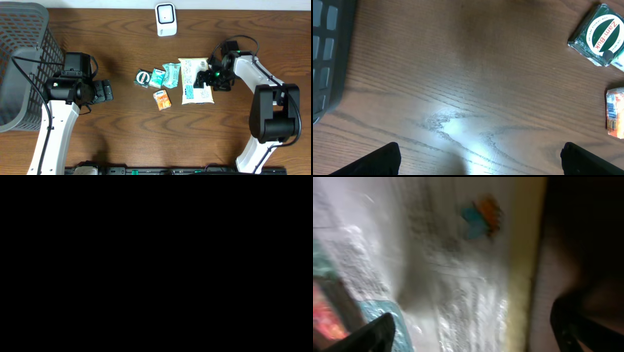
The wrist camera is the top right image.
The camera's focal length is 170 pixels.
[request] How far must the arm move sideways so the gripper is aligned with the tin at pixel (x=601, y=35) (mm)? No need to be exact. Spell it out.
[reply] One hundred seventy-two millimetres right
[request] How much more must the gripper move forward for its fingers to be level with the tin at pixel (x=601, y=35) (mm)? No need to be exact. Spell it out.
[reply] One hundred seventy-three millimetres
